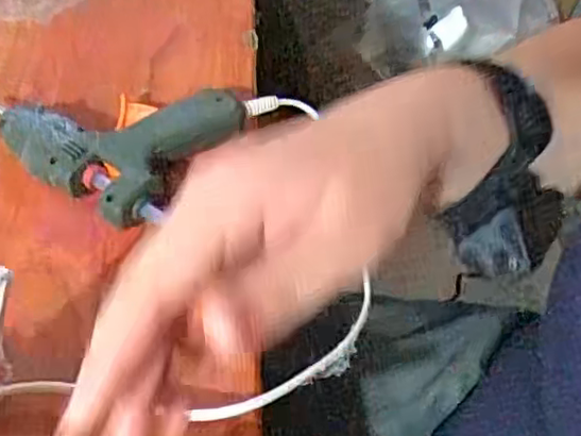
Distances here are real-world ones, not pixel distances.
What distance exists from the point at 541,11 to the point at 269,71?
0.496 metres

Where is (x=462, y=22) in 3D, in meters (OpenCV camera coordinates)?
(0.279, -0.317, 1.129)

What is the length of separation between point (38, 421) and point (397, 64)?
3.115 feet

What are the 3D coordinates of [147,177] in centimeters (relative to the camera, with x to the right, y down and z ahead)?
(-7.8, -2.2, 37.0)

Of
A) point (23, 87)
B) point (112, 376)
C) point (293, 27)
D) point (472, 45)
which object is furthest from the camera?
point (472, 45)

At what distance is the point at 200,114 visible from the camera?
410 mm

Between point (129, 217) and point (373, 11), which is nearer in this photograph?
point (129, 217)

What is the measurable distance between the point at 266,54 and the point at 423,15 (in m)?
0.258

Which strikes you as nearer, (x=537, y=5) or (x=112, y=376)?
(x=112, y=376)

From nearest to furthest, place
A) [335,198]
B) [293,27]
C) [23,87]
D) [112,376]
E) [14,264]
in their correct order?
1. [112,376]
2. [335,198]
3. [14,264]
4. [23,87]
5. [293,27]

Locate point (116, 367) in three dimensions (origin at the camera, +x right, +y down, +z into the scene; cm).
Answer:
(-5.0, 4.3, 19.5)

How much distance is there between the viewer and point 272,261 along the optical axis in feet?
0.682

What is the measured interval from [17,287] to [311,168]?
0.655 ft

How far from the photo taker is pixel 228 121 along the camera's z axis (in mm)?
416

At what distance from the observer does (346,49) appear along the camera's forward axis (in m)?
1.085

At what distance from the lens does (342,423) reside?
1.408ft

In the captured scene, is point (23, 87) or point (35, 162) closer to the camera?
point (35, 162)

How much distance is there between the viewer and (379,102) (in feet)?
0.894

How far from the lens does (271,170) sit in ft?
0.743

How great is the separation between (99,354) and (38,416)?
13.9 centimetres

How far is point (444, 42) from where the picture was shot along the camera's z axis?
113.8 cm

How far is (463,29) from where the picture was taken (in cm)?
113.8

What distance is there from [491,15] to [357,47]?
0.240 meters
